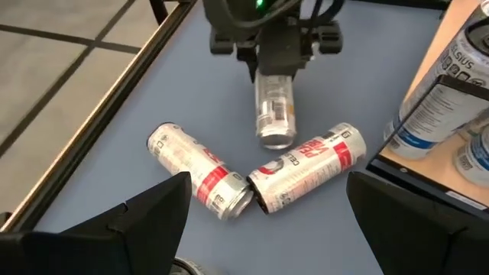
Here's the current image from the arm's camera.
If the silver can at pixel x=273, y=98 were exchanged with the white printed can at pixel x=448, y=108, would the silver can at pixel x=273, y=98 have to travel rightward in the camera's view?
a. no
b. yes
b
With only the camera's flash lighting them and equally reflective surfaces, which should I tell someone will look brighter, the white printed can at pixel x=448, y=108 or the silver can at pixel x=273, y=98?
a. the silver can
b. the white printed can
b
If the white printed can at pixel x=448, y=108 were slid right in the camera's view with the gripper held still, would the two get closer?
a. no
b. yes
a
